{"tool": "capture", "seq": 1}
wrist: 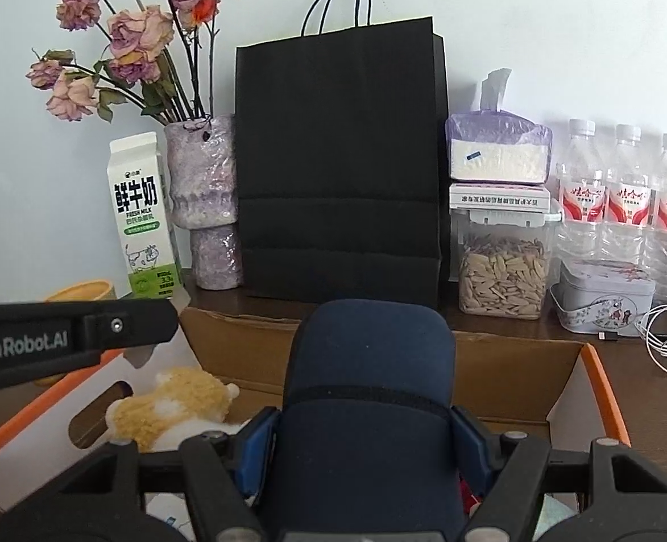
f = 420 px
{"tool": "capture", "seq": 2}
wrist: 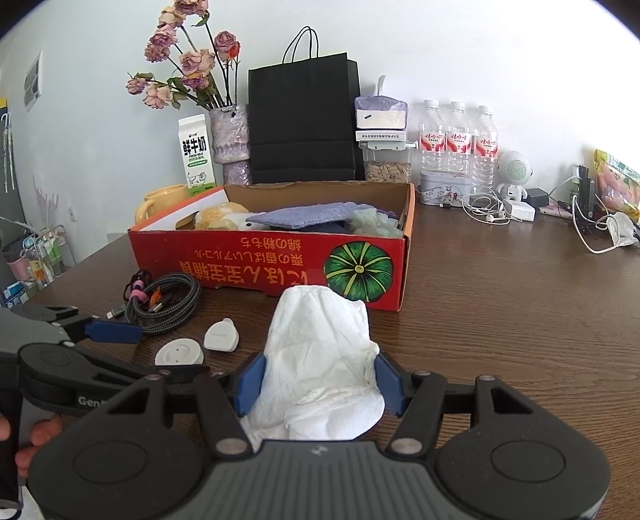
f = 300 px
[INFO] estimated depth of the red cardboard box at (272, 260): 26.7 cm
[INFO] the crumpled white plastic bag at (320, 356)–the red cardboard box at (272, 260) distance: 14.8 cm
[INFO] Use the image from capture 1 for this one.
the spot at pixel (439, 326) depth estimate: 13.7 cm
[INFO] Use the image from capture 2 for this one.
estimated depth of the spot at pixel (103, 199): 106.6 cm
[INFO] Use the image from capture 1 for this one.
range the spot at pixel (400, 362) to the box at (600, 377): 15.0 cm
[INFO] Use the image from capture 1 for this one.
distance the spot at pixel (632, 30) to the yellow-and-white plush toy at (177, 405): 62.8 cm
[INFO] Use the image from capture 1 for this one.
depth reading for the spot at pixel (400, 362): 12.6 cm
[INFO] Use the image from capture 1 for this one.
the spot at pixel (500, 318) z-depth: 43.9 cm
